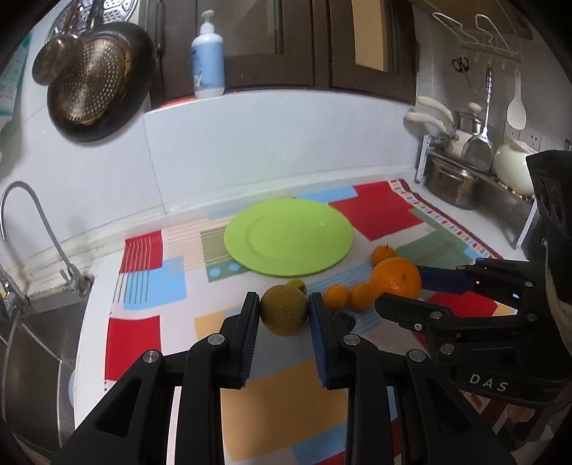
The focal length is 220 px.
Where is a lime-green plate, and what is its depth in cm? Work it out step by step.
Position in the image: (281, 236)
Edge pixels: (224, 237), (353, 237)
Span in the image = 353 - 224 = 129 px
Actual span ~ 21.4 cm
Depth = focal length * actual span / span in the image = 220 * 21.4 / 129 = 36.5 cm
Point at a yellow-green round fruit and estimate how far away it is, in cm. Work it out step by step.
Position in the image: (282, 304)
Edge pixels: (283, 284), (283, 336)
Span in the image = 336 - 284 = 52 px
Actual span ~ 2.8 cm
Depth = focal length * actual span / span in the image = 220 * 2.8 / 52 = 11.8 cm
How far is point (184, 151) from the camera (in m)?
0.35
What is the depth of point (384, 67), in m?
0.44
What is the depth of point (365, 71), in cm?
42.4
